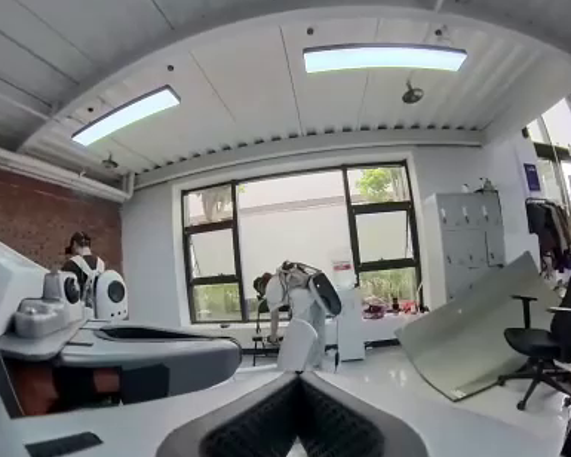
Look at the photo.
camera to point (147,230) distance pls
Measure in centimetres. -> Somewhere near 340.2 cm.
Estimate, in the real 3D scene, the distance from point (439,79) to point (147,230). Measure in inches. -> Roughly 171.9 in.
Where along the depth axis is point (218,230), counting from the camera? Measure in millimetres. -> That's 3504 mm.
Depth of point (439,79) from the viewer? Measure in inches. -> Around 73.2 in.
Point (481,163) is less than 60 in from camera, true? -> nope
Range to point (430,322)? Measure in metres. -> It's roughly 1.933 m from the lens.
